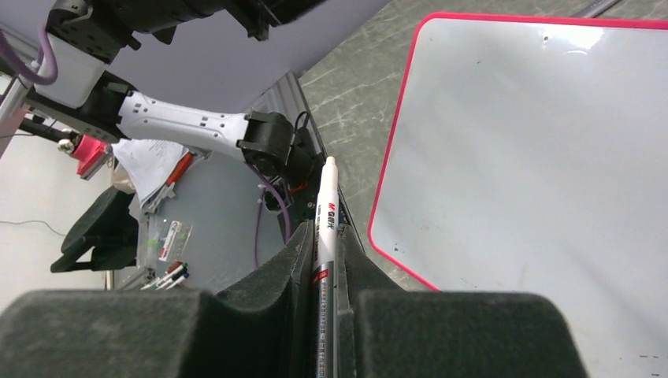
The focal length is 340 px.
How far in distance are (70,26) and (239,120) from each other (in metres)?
0.233

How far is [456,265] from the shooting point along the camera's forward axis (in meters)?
0.379

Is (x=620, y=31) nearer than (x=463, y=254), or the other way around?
(x=620, y=31)

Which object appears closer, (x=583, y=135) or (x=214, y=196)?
(x=583, y=135)

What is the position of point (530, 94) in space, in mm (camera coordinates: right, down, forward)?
(171, -83, 305)

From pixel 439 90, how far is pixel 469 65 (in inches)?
1.53

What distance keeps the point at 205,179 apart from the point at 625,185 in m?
0.793

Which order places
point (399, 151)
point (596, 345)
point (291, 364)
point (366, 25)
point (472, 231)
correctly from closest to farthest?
point (291, 364), point (596, 345), point (472, 231), point (399, 151), point (366, 25)

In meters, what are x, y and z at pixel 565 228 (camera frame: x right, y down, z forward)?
(0.197, 0.036, 0.295)

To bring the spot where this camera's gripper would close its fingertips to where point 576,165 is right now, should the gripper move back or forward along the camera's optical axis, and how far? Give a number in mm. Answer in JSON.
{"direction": "forward", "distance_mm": 135}

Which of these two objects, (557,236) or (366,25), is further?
(366,25)

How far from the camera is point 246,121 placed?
52.0cm

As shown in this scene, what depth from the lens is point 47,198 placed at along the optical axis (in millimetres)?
2476

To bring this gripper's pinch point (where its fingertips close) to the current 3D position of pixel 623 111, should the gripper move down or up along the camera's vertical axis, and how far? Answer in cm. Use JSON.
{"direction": "up", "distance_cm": 7.7}

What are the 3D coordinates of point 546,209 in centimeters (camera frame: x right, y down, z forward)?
(18.5, 1.9, 30.5)

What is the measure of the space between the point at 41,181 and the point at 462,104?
3147 millimetres

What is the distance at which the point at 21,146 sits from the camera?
8.019 ft

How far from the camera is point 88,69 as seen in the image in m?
0.385

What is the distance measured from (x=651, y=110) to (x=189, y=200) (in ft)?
2.768

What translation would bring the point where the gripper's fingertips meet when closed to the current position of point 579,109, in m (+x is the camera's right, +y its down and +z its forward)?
(0.203, -0.083, 0.129)

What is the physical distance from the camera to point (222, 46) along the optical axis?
71.4 centimetres

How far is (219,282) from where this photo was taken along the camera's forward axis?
657 millimetres

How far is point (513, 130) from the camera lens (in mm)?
319

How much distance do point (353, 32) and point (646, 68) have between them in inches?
24.62

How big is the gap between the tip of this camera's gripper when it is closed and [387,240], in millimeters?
315

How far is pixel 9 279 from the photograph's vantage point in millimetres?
2159

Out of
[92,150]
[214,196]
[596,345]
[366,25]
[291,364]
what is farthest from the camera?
[92,150]
